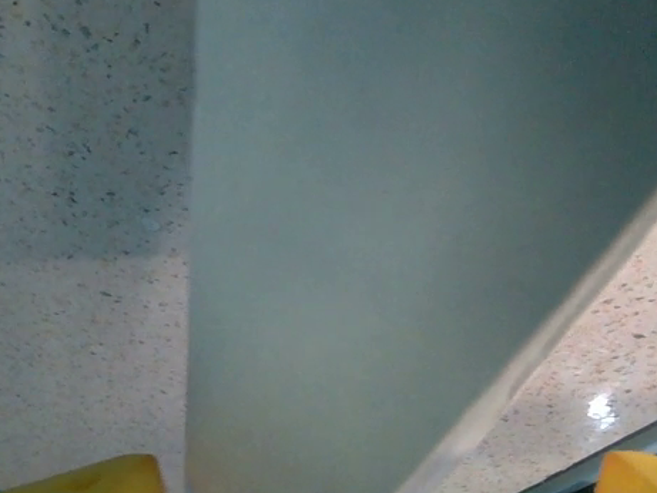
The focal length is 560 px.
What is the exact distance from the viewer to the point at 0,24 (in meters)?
0.19

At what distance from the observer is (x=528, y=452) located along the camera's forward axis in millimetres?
338

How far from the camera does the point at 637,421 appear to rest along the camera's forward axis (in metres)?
0.29

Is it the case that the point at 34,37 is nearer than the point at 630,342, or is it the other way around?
the point at 34,37

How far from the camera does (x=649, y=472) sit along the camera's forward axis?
0.07m

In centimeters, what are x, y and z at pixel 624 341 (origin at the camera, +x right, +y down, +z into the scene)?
(13.8, 4.4, 24.8)

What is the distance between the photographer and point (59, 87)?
202 millimetres

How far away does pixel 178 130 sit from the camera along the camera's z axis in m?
0.21

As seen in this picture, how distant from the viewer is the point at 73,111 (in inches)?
8.20

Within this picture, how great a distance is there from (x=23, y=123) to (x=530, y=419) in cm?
28.7

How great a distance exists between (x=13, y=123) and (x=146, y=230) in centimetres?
6.2

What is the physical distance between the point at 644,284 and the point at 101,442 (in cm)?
39.2

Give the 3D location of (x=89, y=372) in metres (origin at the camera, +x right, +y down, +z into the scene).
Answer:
(-0.146, 0.078, 0.349)

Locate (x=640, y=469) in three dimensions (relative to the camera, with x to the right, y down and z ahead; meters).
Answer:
(0.045, 0.032, 0.075)

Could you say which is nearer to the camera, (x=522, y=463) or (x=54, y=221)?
(x=54, y=221)

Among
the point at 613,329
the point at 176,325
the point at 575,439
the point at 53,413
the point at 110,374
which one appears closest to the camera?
the point at 613,329

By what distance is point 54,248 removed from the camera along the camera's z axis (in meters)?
0.27

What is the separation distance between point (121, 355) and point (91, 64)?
0.19 m

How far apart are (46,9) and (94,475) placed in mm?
154

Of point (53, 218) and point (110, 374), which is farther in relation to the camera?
point (110, 374)

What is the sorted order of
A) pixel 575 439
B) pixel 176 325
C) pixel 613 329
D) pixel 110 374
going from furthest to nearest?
pixel 110 374, pixel 575 439, pixel 176 325, pixel 613 329

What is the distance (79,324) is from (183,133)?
156mm

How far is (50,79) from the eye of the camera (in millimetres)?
200
